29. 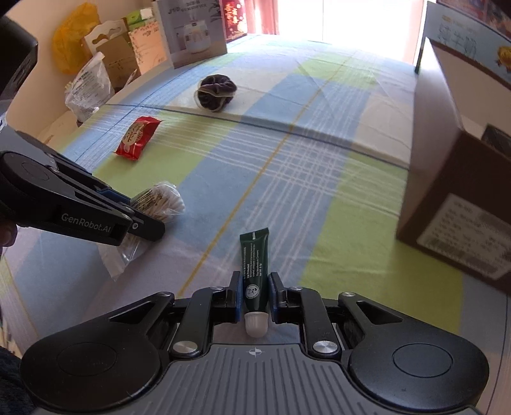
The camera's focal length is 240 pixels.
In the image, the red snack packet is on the left.
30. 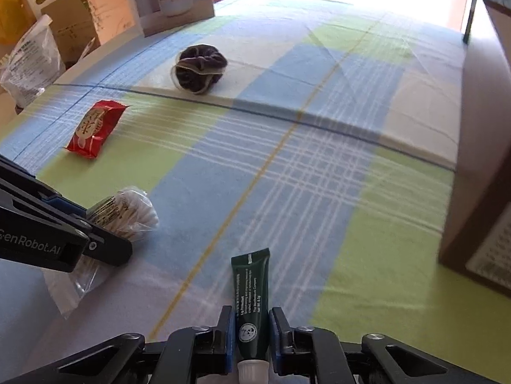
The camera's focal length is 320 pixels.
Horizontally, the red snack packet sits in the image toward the left.
